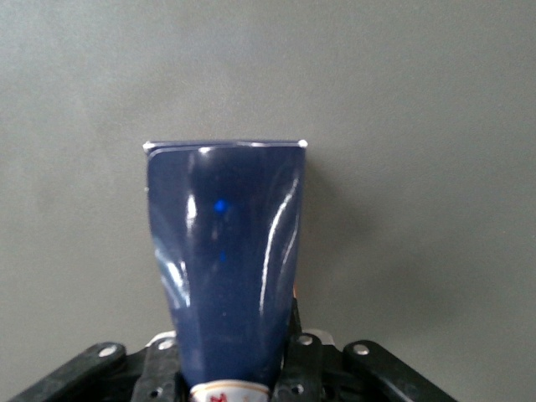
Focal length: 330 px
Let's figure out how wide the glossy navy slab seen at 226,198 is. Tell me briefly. 1.7 inches wide.
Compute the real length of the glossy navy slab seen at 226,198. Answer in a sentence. It's about 2.6 inches long.
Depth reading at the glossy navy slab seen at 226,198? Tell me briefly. Roughly 3.5 inches.
